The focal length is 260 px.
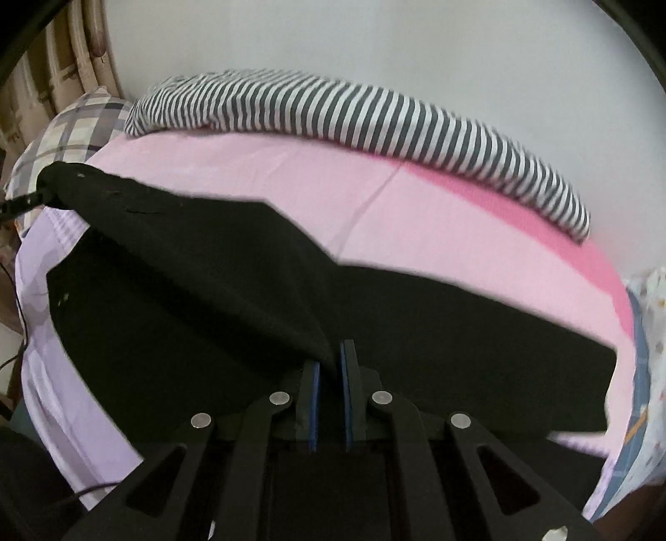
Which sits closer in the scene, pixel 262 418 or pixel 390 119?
pixel 262 418

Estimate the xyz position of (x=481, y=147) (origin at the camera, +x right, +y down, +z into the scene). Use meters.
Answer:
(0.211, -0.189, 0.275)

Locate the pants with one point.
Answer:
(200, 300)

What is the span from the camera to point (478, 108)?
31.4cm

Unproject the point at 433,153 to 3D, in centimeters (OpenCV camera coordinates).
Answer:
(14.2, -17.9, 30.2)

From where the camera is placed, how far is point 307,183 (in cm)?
29.0

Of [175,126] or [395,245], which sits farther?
[175,126]

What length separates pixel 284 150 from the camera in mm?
333

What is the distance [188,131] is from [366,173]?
0.363 meters

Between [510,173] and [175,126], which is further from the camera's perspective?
[175,126]

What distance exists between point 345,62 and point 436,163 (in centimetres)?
26.9

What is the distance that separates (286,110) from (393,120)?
6.06 inches

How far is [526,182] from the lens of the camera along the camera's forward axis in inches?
10.64

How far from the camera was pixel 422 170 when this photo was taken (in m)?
0.322

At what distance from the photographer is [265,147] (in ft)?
1.111

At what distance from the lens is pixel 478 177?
30.6 centimetres

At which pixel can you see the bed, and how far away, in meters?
(416, 217), 0.267 meters

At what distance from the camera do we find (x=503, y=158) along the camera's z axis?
269 mm

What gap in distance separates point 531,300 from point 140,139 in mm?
742
